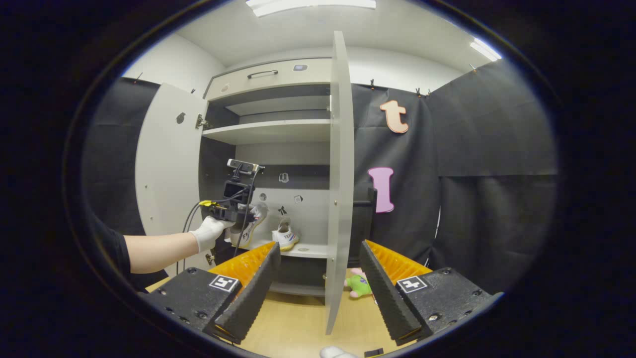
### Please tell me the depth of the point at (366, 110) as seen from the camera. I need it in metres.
0.933

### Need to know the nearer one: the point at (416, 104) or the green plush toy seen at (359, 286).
green plush toy seen at (359, 286)

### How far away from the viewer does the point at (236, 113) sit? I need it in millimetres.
638

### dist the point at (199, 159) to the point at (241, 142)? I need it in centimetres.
24.7

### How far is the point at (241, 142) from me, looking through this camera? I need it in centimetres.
66.4

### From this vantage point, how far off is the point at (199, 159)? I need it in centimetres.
45.9

